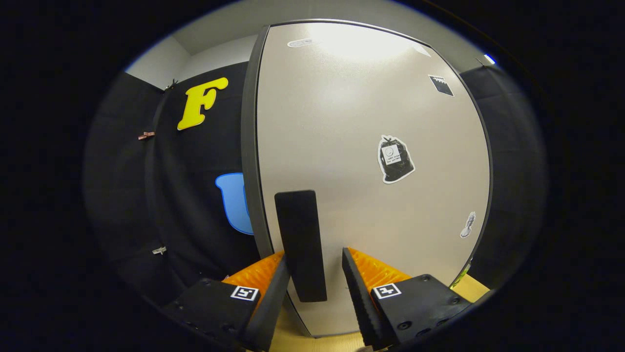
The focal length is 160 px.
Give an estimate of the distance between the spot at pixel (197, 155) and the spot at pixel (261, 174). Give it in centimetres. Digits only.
62

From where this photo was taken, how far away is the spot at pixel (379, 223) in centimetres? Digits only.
14

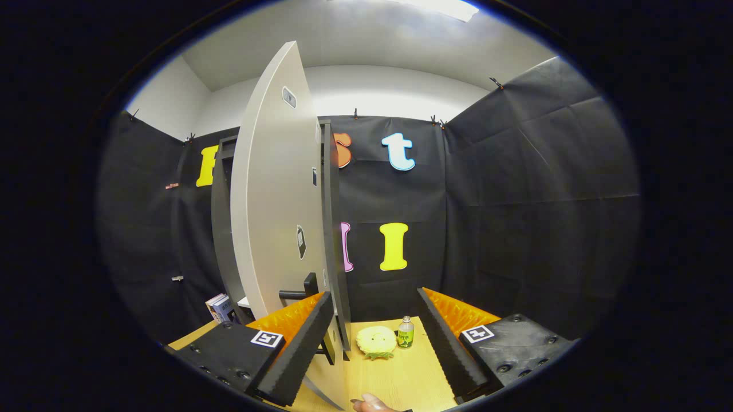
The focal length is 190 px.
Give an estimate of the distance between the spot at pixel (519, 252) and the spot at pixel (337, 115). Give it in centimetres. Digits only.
128

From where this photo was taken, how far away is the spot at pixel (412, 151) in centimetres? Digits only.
105

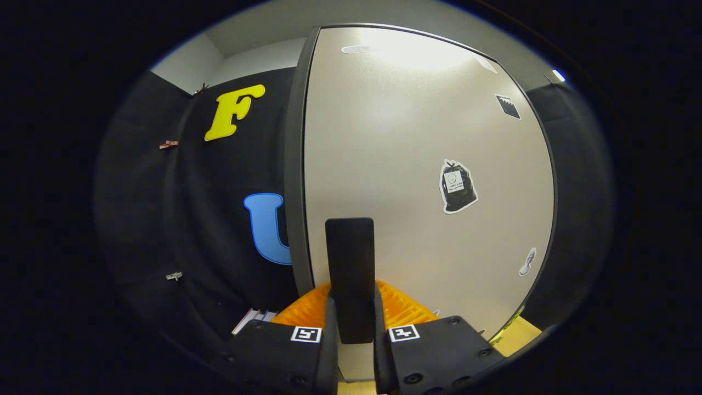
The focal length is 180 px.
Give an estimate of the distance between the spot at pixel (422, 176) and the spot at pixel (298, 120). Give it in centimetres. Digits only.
11

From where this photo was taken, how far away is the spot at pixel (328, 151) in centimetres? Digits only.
13

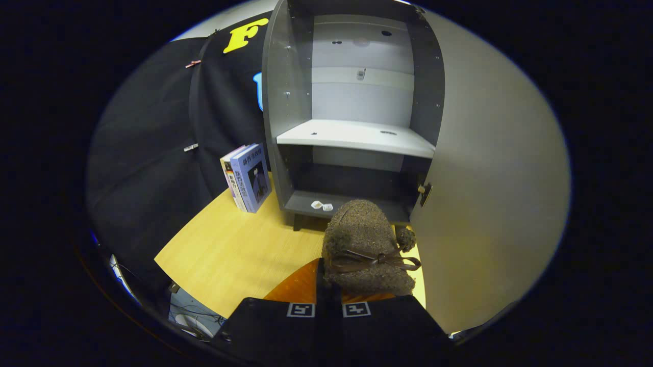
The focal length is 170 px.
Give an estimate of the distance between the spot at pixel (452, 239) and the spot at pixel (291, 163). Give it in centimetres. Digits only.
41

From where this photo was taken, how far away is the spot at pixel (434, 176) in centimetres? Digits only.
28

